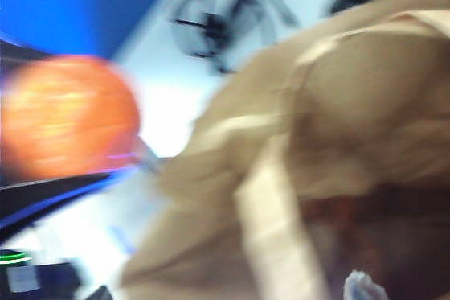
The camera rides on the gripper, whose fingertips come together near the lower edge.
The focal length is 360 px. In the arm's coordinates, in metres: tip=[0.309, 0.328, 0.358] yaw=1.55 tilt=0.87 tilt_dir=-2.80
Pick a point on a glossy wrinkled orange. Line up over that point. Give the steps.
Glossy wrinkled orange: pixel (70, 115)
Going straight down, the gripper lands at: (378, 252)
Error right in the image ≈ -0.108 m
Error up in the image ≈ 0.071 m
Image right, in the arm's axes = (cos(yaw), sin(yaw)) = (cos(1.55), sin(1.55)) = (0.021, 1.000)
Image up, in the arm's axes = (-sin(yaw), cos(yaw)) = (-1.000, 0.021)
Move = error right * image right + error up * image up = -0.108 * (0.021, 1.000) + 0.071 * (-1.000, 0.021) = (-0.073, -0.107) m
Target = tip + move = (0.309, 0.328) + (-0.073, -0.107) = (0.236, 0.221) m
Length of the move = sqrt((-0.073)^2 + (-0.107)^2) = 0.130 m
Lined up to begin with (within 0.02 m)? 0.130 >= 0.02, so no
